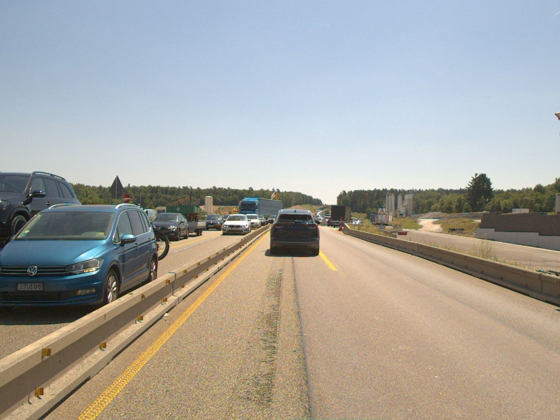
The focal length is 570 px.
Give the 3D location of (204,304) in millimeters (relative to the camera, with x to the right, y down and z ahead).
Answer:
(-1269, 1510, 9695)

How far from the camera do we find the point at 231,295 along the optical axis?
10640mm

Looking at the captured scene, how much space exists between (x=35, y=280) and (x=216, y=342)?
346cm

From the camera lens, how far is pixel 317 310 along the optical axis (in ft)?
29.6

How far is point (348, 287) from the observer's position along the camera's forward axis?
1196cm

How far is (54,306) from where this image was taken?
9368mm

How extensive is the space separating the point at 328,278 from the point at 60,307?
20.6 feet

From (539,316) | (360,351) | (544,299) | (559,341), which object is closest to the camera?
(360,351)

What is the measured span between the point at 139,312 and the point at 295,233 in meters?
12.7

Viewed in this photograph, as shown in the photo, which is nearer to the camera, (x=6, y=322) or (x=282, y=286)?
(x=6, y=322)

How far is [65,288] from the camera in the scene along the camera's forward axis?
8.85 m

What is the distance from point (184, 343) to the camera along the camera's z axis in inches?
272

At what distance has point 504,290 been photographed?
40.3 feet

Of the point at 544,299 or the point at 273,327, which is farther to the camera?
the point at 544,299

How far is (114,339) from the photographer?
20.7 feet

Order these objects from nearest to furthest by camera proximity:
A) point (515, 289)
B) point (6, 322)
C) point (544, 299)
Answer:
point (6, 322), point (544, 299), point (515, 289)

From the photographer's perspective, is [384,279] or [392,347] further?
[384,279]

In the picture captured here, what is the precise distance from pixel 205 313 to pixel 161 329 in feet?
4.53

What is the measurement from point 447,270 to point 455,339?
389 inches

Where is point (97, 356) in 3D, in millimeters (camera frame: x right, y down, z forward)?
(-1748, 1342, 5605)

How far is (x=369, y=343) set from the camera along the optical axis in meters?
6.75

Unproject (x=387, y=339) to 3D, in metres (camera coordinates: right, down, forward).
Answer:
(1.33, 1.53, 7.04)

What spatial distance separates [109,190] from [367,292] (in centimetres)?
3114
